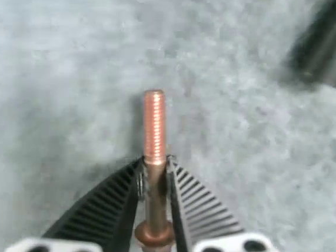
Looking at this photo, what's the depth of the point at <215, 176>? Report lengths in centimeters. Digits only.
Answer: 15.3
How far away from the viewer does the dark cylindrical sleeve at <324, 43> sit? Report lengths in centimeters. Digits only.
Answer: 11.5
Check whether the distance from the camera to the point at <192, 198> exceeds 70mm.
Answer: Yes.
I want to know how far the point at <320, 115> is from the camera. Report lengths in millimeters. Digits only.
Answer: 136
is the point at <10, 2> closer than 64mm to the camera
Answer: No.
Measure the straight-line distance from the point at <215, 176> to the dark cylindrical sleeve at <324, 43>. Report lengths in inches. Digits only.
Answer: 3.3
